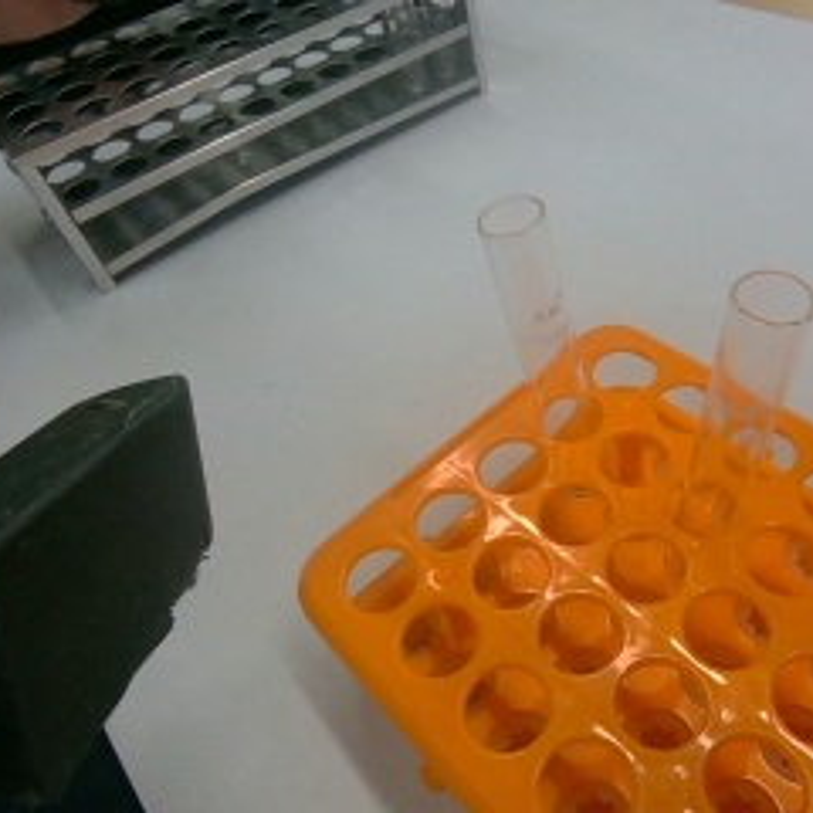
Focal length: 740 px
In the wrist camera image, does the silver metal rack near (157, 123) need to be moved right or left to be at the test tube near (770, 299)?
right
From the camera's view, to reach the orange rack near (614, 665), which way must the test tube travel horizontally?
left
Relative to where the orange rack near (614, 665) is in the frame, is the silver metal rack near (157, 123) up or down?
up
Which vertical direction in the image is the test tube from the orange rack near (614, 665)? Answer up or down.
up
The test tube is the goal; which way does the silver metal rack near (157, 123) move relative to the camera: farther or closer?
closer
